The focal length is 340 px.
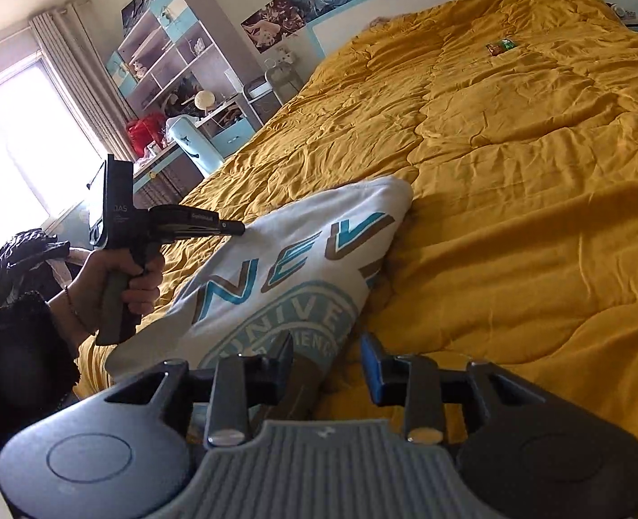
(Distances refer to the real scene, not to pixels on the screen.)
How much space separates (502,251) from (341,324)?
0.130 m

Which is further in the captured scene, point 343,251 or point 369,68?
point 369,68

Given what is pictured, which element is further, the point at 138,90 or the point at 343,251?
the point at 138,90

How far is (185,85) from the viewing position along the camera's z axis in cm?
243.0

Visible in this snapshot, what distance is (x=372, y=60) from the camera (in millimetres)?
1362

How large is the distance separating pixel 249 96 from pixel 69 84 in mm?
1737

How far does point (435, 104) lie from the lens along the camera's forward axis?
602mm

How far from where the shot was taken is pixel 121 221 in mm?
275

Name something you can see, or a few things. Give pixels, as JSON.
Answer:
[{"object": "mustard quilt", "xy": [534, 209]}, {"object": "white folded shirt", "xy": [296, 263]}, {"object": "dark bag", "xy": [25, 254]}]

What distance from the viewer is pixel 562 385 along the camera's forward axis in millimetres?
117

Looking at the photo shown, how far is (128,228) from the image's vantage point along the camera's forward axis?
28.1cm

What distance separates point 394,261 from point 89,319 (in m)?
0.306

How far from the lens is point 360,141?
621 millimetres

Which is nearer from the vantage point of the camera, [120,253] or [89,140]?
[120,253]

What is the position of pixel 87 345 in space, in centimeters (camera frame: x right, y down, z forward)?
(-39.7, 14.5, 46.5)

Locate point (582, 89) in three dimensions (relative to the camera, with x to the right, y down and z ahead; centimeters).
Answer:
(43.0, -28.1, 37.3)

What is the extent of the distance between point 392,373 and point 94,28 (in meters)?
3.668

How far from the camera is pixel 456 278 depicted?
0.226 meters
